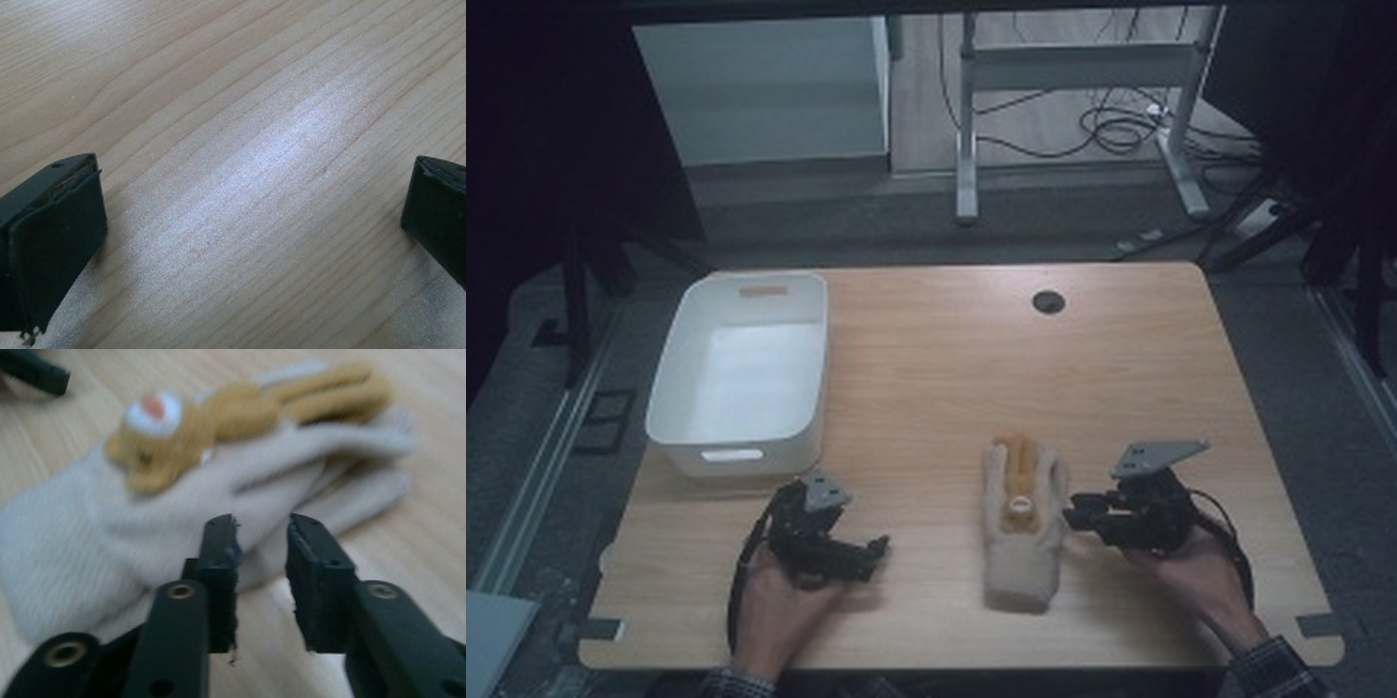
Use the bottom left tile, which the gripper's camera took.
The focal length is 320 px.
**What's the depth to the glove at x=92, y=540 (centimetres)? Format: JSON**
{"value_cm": 12.6}

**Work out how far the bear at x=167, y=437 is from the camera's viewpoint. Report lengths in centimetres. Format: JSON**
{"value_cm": 11.8}

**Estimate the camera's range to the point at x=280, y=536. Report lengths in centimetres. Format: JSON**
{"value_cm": 13.4}

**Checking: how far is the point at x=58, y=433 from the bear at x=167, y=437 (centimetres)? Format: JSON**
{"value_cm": 14.5}

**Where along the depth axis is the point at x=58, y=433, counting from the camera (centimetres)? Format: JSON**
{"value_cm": 22.1}

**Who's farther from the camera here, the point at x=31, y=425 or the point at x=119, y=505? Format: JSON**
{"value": "point at x=31, y=425"}

